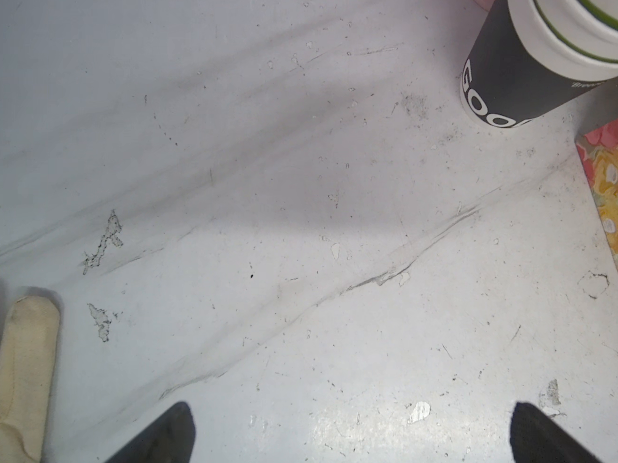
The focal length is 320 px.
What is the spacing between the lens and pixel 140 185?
0.26 metres

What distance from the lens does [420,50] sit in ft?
0.80

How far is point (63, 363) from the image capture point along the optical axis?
257 millimetres

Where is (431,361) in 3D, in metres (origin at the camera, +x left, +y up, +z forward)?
(-0.093, -0.092, 0.227)

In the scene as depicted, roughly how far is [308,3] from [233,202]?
0.16 m

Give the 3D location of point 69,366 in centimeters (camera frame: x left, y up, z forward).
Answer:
(17.0, -9.2, 25.6)

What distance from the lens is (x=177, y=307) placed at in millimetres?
251

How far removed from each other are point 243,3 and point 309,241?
0.18 metres

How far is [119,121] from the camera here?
0.27 metres

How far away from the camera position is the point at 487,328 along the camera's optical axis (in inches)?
8.79

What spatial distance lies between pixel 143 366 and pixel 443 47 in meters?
0.32

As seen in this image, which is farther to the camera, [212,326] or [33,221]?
[33,221]

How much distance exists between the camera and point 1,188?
0.890 ft

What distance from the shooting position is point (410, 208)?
236 mm

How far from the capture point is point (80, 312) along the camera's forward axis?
25.8 centimetres

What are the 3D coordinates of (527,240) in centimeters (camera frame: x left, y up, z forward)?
(-17.1, -0.7, 22.5)

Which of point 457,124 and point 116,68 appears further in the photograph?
point 116,68

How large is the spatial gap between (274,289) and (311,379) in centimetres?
6.9

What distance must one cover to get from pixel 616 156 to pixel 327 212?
0.21 meters

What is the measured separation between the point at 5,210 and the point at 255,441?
243 mm

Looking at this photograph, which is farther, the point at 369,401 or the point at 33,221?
the point at 33,221
